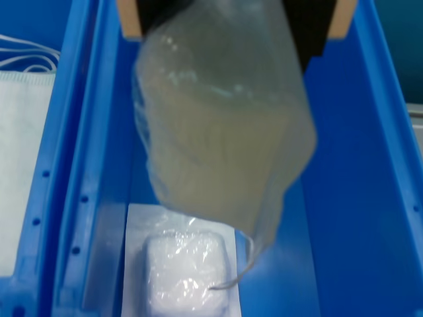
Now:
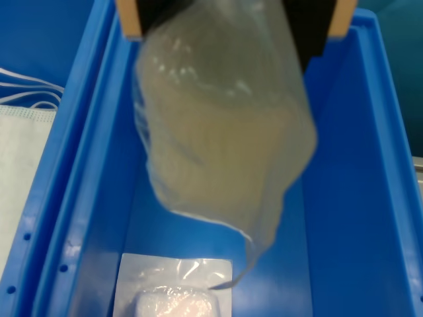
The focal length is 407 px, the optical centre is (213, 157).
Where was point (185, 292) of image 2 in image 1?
[192, 234]
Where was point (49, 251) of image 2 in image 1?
[69, 184]
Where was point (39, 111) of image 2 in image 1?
[32, 75]
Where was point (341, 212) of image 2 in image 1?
[335, 151]
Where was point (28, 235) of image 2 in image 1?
[47, 172]
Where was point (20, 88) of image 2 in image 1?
[12, 53]
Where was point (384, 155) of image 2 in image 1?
[376, 87]
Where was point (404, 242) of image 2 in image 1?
[397, 163]
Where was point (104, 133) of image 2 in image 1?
[109, 78]
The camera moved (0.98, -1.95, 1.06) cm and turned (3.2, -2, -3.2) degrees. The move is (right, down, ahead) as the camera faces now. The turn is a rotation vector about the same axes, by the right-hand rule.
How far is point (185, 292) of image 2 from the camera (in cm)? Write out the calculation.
Same point in image 1: (192, 234)
Lens distortion: small
Without the rotation = (192, 234) rotated by (-3.2, 2, 3.2) degrees = (201, 257)
Parallax in y = 257 − 292 = -35 px
Pixels from centre = 257 − 157 = 100 px
Depth = (focal length × move down − pixels from centre × move ahead) ÷ parallax = (407 × (-1.95) − 100 × 1.06) ÷ (-35) = (-793.65 − 106) ÷ (-35) = -899.65 ÷ (-35) = 25.7 cm
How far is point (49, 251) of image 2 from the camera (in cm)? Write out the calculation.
Same point in image 1: (69, 184)
Lens distortion: small
Without the rotation = (69, 184) rotated by (-3.2, 2, 3.2) degrees = (82, 199)
Parallax in y = 199 − 251 = -52 px
Pixels from centre = 199 − 157 = 42 px
Depth = (focal length × move down − pixels from centre × move ahead) ÷ parallax = (407 × (-1.95) − 42 × 1.06) ÷ (-52) = (-793.65 − 44.52) ÷ (-52) = -838.17 ÷ (-52) = 16.1 cm
